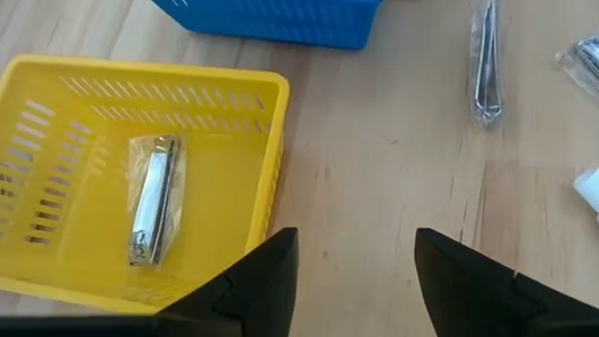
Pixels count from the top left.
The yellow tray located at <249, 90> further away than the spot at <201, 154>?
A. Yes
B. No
B. No

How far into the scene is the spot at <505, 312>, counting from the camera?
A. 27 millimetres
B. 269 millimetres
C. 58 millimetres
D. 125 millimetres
C. 58 millimetres

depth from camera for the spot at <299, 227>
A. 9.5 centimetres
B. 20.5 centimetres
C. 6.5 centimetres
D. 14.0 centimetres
B. 20.5 centimetres

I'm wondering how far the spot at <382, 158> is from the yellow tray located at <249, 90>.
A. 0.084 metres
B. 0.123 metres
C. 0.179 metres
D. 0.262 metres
A. 0.084 metres

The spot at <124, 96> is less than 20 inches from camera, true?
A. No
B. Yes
B. Yes

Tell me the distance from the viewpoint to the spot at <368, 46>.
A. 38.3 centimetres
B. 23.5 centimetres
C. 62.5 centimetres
B. 23.5 centimetres

